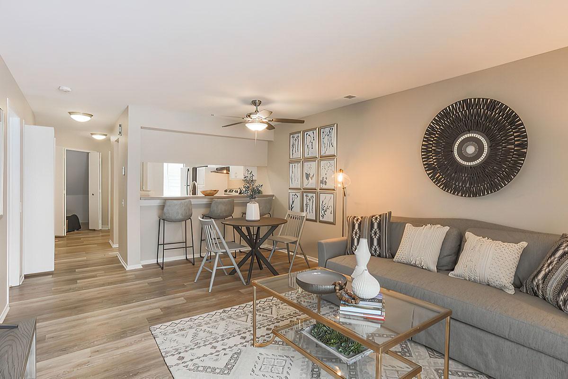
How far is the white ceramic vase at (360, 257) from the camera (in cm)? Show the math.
Edge pixels: (362, 238), (356, 277)
Real span ≈ 26.5 cm
Apparent span = √((362 − 356)² + (277 − 238)²) = 39 px
Focal length ≈ 320 px
Depth = focal length × real span / apparent span = 320 × 26.5 / 39 = 217.4 cm
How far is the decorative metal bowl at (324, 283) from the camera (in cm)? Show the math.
Edge pixels: (295, 281), (347, 281)
Real span ≈ 39.7 cm
Apparent span = 347 − 295 = 52 px
Depth = focal length × real span / apparent span = 320 × 39.7 / 52 = 244.3 cm
